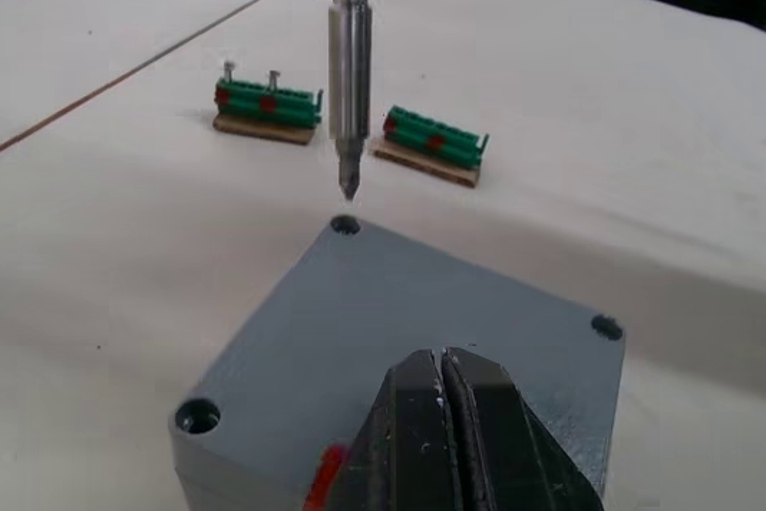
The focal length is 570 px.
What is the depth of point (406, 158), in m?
0.274
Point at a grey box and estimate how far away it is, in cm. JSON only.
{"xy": [373, 294], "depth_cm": 13.6}
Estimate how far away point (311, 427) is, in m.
0.108
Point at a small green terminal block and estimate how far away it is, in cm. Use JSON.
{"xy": [423, 135], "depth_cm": 27.3}
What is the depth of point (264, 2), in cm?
38.1
